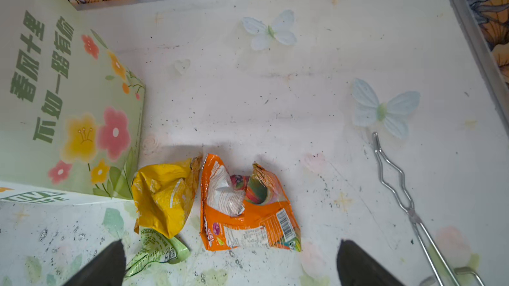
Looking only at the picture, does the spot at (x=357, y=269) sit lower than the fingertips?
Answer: Yes.
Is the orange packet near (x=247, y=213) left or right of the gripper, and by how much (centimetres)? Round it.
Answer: For the orange packet near (x=247, y=213): 2 centimetres to the right.
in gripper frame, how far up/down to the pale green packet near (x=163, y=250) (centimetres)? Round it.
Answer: In the gripper frame, the vertical correction needed to align with the pale green packet near (x=163, y=250) is 19 centimetres down.
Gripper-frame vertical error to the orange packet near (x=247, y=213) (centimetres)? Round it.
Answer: In the tool frame, the vertical correction needed to align with the orange packet near (x=247, y=213) is 12 centimetres down.
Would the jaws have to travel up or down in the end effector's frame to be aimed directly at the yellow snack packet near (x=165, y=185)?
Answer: In the end effector's frame, the vertical direction toward the yellow snack packet near (x=165, y=185) is down.
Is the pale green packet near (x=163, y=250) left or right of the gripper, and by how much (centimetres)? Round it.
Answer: For the pale green packet near (x=163, y=250): 9 centimetres to the left.
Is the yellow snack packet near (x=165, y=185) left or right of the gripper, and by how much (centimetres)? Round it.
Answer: For the yellow snack packet near (x=165, y=185): 9 centimetres to the left.
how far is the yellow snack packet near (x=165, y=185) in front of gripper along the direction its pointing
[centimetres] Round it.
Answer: 17 centimetres from the fingertips.
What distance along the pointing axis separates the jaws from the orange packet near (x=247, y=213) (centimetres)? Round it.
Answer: Estimated 14 centimetres.
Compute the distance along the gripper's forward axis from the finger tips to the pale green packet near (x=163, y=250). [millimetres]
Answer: 139 millimetres from the fingertips.
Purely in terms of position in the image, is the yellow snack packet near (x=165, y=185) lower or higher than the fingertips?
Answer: In the image, the yellow snack packet near (x=165, y=185) appears higher than the fingertips.
